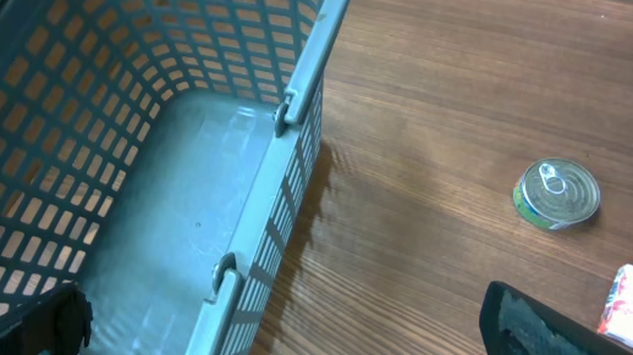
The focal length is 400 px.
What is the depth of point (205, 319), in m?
0.20
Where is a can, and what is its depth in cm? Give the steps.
Location: (556, 194)
Edge pixels: (543, 160), (567, 226)
Size in pixels = √((567 - 543)² + (226 - 160)²) = 70 px
Physical size ≈ 7.7 cm
Distance from the camera = focal length × physical size / size in pixels = 400 × 7.7 / 70 = 44.0 cm
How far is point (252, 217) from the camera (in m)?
0.22
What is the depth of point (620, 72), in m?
0.51
